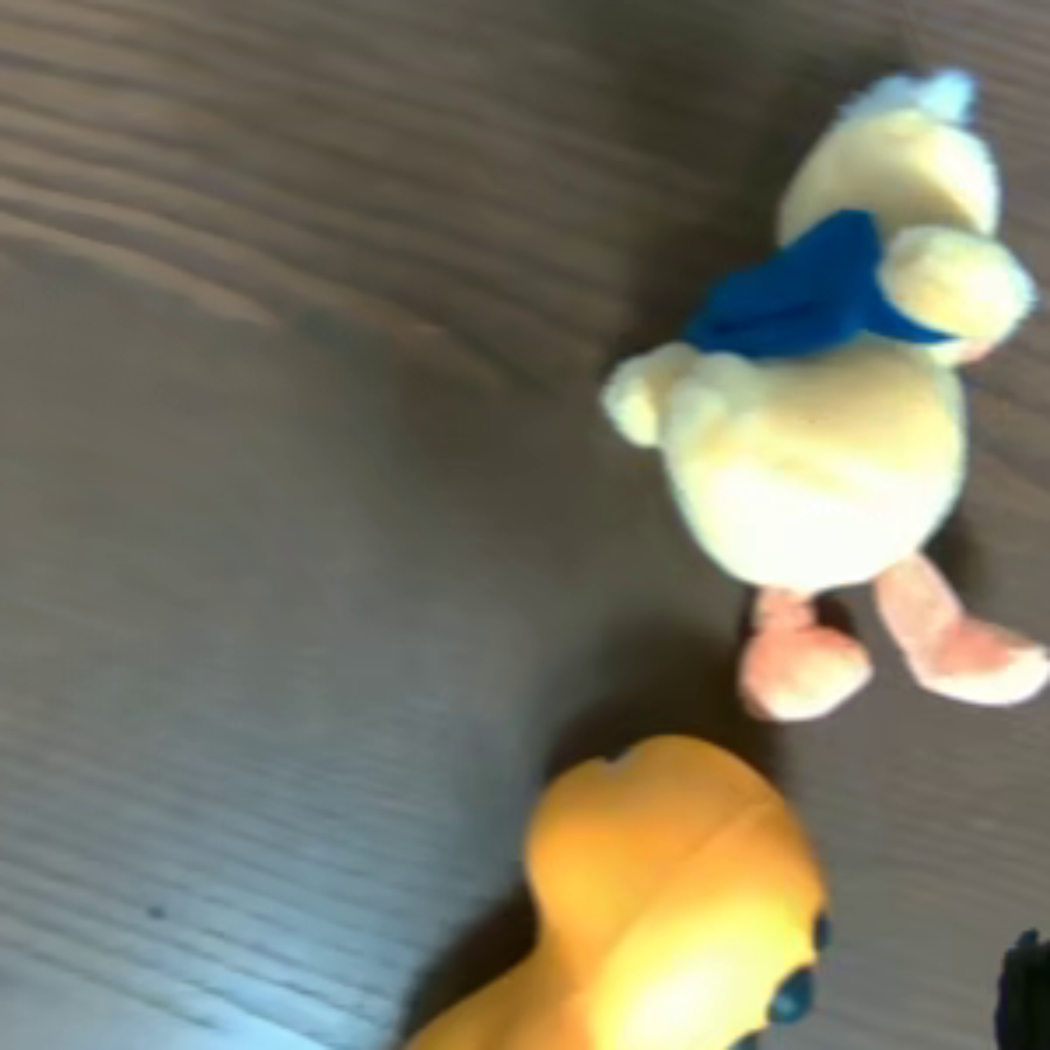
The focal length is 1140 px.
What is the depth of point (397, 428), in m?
0.300
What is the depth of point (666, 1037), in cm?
22.6
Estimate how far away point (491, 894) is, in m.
0.292
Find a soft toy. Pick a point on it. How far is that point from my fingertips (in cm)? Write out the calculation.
Where the fingertips would meet: at (445, 1000), depth ≈ 9.5 cm
Soft toy: at (792, 407), depth ≈ 23.9 cm
Forward = object depth - fingertip depth = 23.9 - 9.5 = 14.4 cm
Right of the fingertips ≈ 7.2 cm
Down from the fingertips ≈ -7.4 cm
Straight-line distance = √(forward² + right² + down²) = √(14.4² + 7.2² + (-7.4)²) = 17.7 cm
